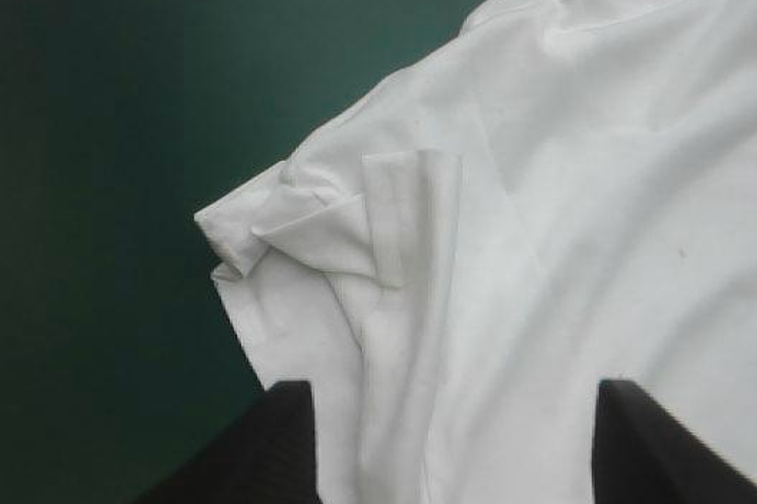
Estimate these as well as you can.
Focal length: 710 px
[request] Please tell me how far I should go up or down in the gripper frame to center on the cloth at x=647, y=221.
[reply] Down: 49 mm.
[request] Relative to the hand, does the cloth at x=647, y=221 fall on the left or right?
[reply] Right.
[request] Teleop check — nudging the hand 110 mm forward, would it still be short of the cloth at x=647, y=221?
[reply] Yep.
